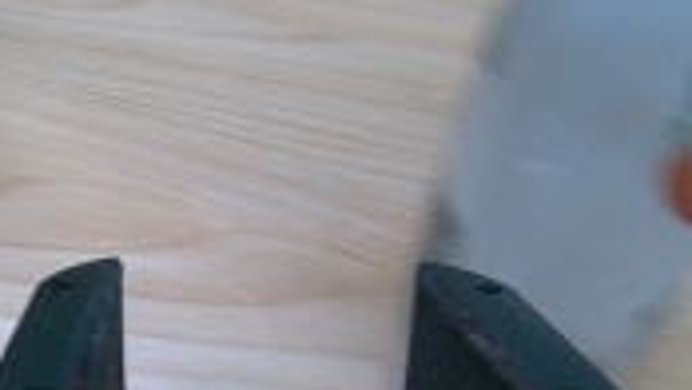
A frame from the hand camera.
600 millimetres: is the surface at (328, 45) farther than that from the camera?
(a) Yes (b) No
b

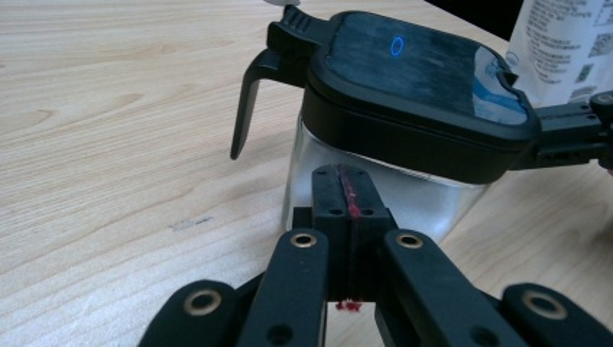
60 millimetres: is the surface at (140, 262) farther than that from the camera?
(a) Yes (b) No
a

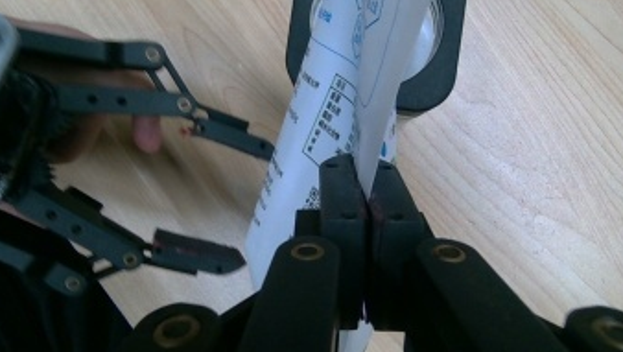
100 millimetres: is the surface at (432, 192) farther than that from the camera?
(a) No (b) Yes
b

